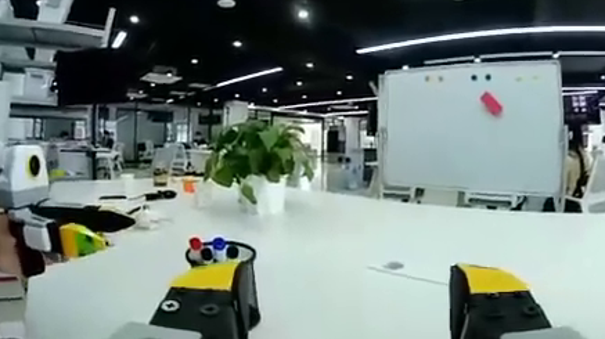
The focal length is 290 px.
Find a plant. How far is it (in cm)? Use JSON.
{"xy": [252, 157], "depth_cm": 80.9}
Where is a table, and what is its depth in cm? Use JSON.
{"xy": [346, 334], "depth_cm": 30.0}
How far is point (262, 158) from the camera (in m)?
0.822
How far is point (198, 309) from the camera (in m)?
0.061
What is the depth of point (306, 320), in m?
0.330
